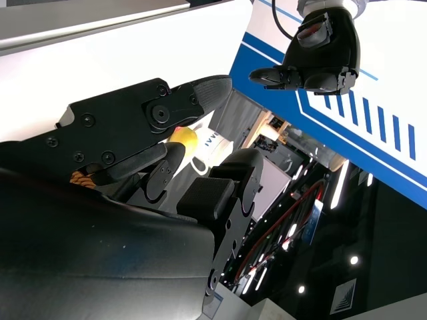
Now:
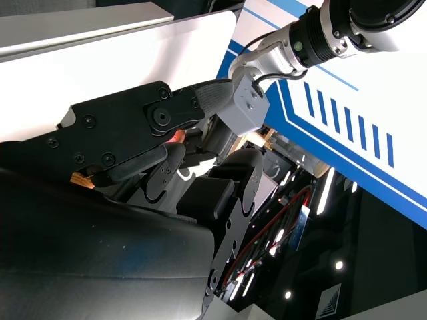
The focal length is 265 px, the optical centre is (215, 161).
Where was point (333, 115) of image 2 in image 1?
[350, 106]
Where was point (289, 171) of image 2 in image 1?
[301, 165]
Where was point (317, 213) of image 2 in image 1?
[331, 207]
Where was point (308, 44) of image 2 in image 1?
moved
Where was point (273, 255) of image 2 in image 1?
[286, 249]
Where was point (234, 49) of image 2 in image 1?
[250, 42]
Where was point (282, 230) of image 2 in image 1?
[295, 224]
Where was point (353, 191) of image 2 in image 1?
[368, 184]
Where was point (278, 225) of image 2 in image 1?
[291, 220]
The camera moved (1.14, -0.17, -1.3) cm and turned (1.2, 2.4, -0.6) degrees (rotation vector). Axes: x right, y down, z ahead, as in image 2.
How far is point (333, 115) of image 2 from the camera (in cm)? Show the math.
Same point in image 1: (350, 106)
Lens distortion: small
Corrected for the turn = (350, 106) rotated by (-1.2, -2.4, 0.6) degrees = (336, 114)
Parallax in x = 336 - 333 = 3 px, too small to triangulate
Depth ~ 106.6 cm
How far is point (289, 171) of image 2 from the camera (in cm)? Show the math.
Same point in image 1: (301, 165)
Lens distortion: small
Corrected for the turn = (301, 165) rotated by (-1.2, -2.4, 0.6) degrees = (289, 171)
Parallax in x = 289 - 289 = 0 px, too small to triangulate
Depth ~ 469.1 cm
